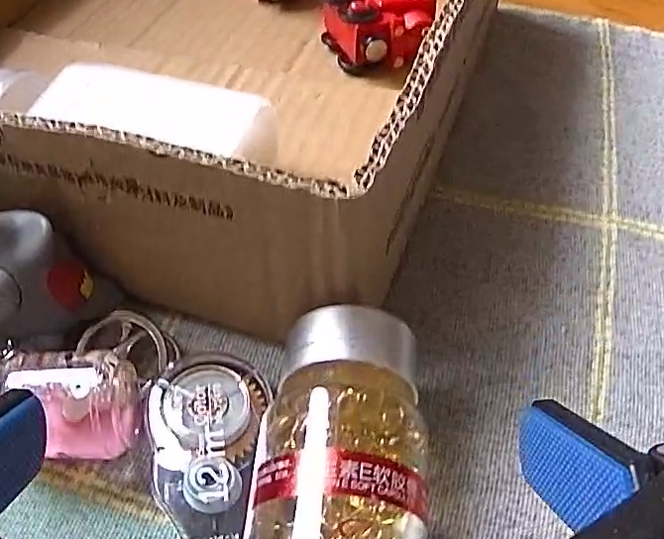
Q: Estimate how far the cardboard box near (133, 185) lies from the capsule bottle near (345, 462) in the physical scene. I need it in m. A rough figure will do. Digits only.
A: 0.10
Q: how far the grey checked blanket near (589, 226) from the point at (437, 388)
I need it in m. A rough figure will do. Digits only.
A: 0.10
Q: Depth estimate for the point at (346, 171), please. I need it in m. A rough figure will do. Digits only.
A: 0.27
